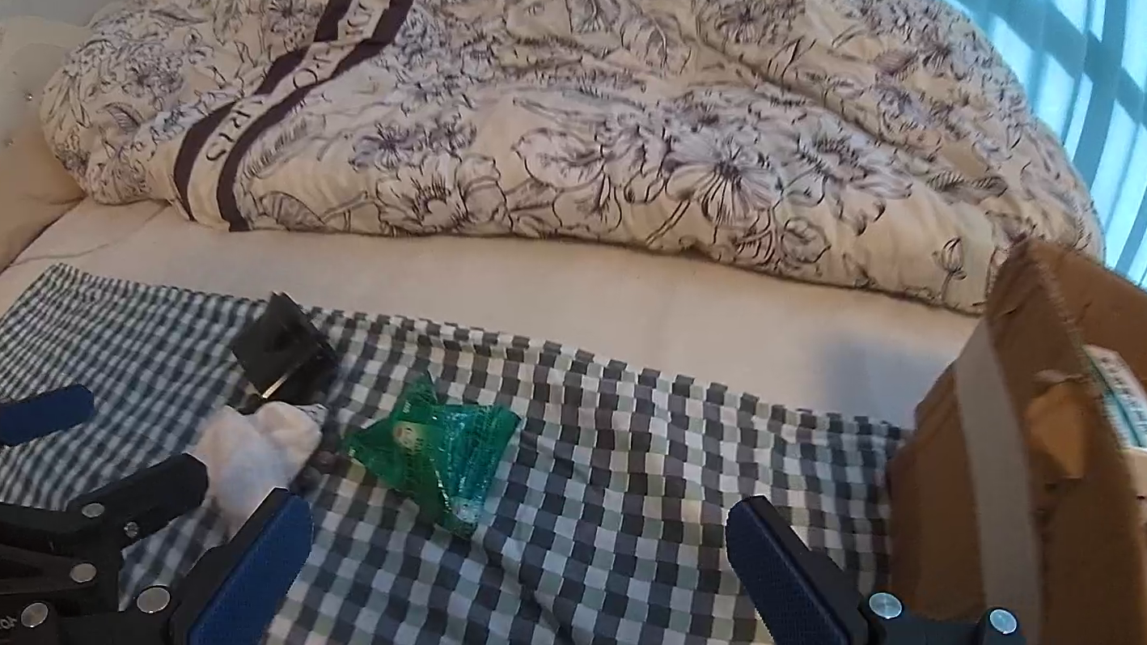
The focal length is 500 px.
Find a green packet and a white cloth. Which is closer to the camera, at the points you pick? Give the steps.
Green packet: at (438, 451), depth ≈ 21.7 cm
White cloth: at (249, 456), depth ≈ 19.2 cm
Depths: 19.2 < 21.7
Closer to the camera: white cloth
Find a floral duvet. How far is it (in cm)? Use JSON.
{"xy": [366, 72], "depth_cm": 52.3}
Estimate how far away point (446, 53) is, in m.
0.578
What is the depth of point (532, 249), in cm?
38.0
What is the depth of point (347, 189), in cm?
38.6
